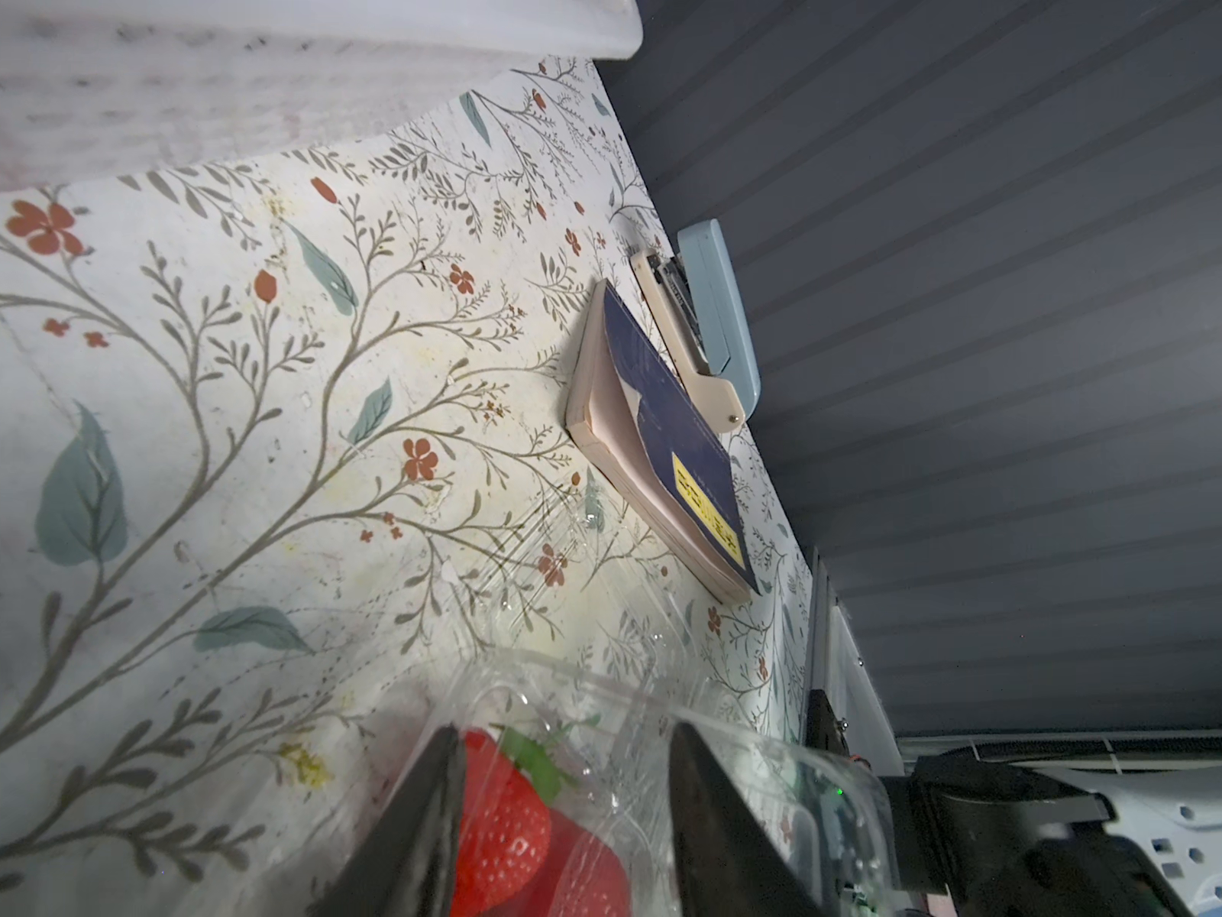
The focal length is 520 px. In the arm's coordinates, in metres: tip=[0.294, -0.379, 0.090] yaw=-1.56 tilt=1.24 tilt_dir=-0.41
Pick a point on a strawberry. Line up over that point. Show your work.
Strawberry: at (504, 813)
Where the gripper would land: (349, 769)
Gap right in the image ≈ 0.025 m
Gap up in the image ≈ -0.009 m
Image right, in the arm's axes = (cos(yaw), sin(yaw)) = (cos(-1.56), sin(-1.56)) = (0.011, -1.000)
Image up, in the arm's axes = (-sin(yaw), cos(yaw)) = (1.000, 0.011)
Move = gap right * image right + gap up * image up = 0.025 * (0.011, -1.000) + (-0.009) * (1.000, 0.011) = (-0.009, -0.025) m
Goal = tip + move = (0.294, -0.379) + (-0.009, -0.025) = (0.285, -0.404) m
Distance to move = sqrt((-0.009)^2 + (-0.025)^2) = 0.027 m
Lined up before moving (within 0.02 m)? 0.027 >= 0.02, so no
